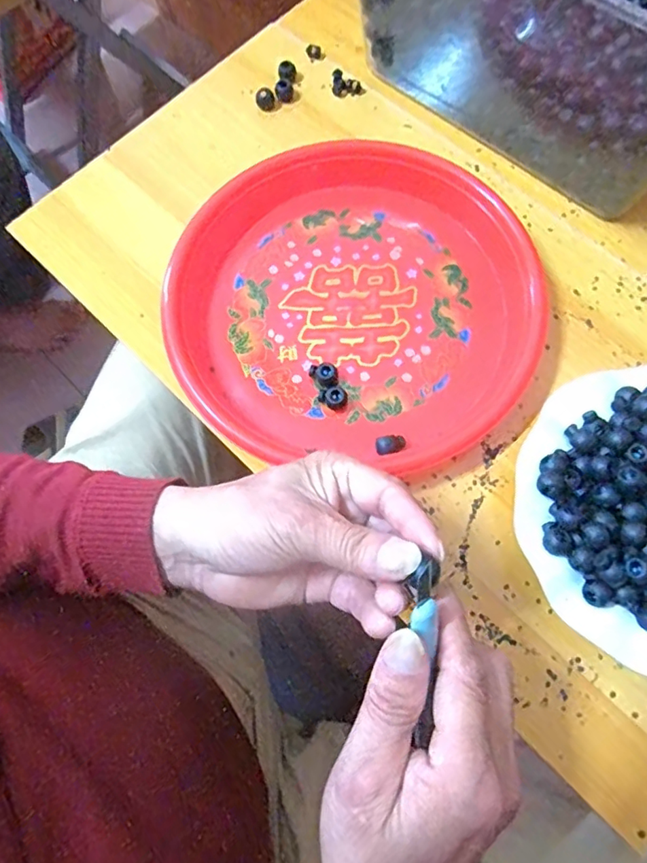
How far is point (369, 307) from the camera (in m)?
0.37
